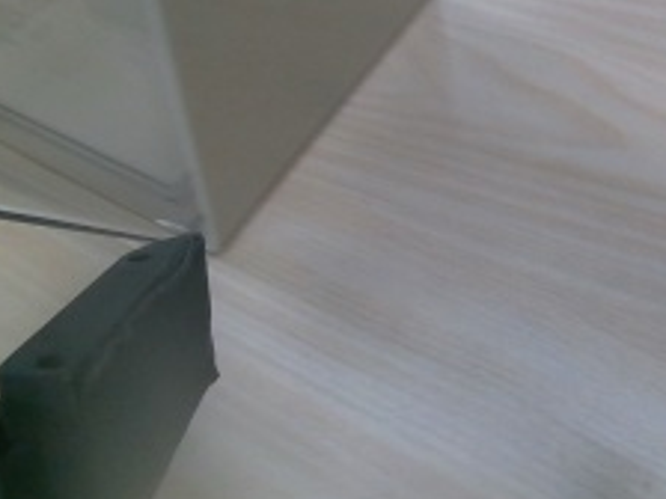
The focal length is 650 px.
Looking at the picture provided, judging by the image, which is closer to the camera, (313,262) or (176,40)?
(176,40)

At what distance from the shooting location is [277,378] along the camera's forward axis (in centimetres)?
15.9

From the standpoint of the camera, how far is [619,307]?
151mm

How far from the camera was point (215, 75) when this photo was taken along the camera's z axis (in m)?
0.154

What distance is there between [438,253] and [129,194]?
0.312ft

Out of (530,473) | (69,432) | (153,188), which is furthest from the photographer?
(153,188)

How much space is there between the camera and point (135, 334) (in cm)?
7.8

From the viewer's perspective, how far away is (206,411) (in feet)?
0.517

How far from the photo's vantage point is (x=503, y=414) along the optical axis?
5.64 inches

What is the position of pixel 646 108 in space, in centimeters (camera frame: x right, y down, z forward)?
(9.3, -4.2, 18.1)

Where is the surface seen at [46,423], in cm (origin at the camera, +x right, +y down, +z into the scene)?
(-2.8, 1.7, 6.8)

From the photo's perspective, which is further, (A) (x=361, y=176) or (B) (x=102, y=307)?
(A) (x=361, y=176)

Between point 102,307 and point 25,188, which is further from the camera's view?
point 25,188

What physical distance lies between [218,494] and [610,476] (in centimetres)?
8.5

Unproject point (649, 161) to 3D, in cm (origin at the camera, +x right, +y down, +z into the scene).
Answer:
(8.8, -2.4, 17.1)

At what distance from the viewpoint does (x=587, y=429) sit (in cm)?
13.8

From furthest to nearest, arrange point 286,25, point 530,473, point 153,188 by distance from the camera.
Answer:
point 153,188, point 286,25, point 530,473

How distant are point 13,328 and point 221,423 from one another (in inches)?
2.63

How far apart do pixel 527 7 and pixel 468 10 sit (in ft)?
0.067

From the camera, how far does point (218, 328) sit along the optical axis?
0.169 meters

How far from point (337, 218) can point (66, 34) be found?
0.455 feet

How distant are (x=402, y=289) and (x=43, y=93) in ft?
0.487

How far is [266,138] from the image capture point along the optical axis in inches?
7.01
